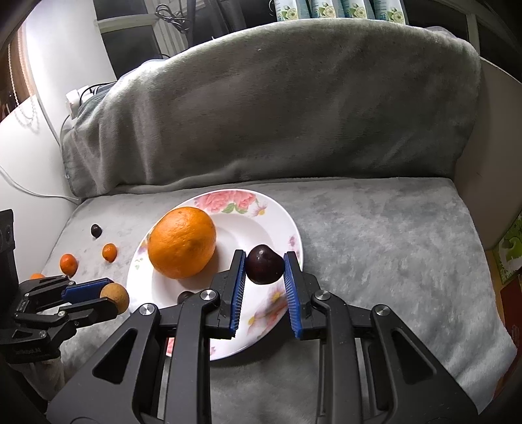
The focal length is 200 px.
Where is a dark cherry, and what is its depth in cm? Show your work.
Pixel: (263, 264)
Edge pixels: (248, 254), (279, 279)
Size in pixels = √((279 - 248)² + (279 - 254)²) = 40 px
True size ≈ 2.4 cm
Depth = focal length · true size / size in pixels = 200 · 2.4 / 40 = 12.0 cm
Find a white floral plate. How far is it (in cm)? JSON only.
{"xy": [287, 225], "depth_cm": 17.2}
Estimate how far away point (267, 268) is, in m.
0.110
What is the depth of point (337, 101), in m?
0.178
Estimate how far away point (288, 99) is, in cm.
19.0
